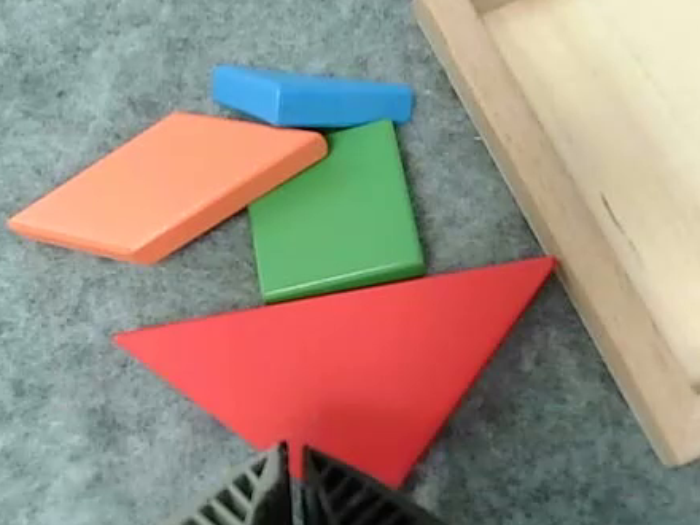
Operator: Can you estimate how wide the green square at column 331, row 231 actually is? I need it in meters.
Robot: 0.036 meters.
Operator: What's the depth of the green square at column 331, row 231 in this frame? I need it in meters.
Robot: 0.160 meters.
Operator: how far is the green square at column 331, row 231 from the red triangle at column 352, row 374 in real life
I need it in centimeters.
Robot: 3.4 centimeters.
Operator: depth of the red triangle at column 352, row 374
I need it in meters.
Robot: 0.150 meters.
